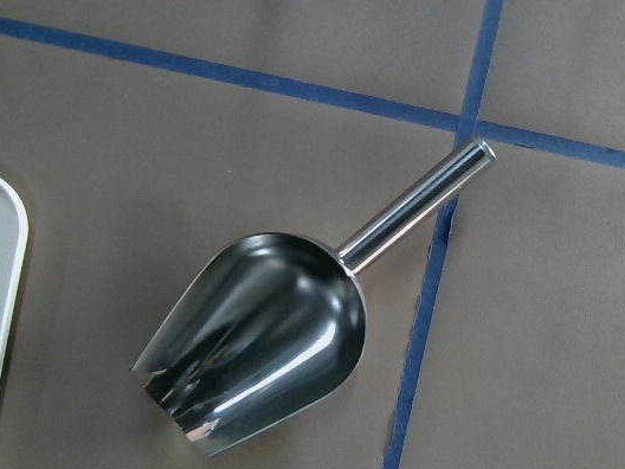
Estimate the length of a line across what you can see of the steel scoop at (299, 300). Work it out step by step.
Actual span ≈ 23.5 cm
Edge pixels: (170, 415), (483, 139)
Apparent span = √((483 - 170)² + (415 - 139)²) = 417 px
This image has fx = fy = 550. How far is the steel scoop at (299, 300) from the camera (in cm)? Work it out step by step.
Depth = focal length · actual span / apparent span = 550 · 23.5 / 417 = 31.0 cm
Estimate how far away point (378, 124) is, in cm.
32.7
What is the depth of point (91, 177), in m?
0.33
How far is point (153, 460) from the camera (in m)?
0.34
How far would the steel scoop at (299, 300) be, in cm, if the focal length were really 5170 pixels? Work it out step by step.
Depth = focal length · actual span / apparent span = 5170 · 23.5 / 417 = 291.4 cm
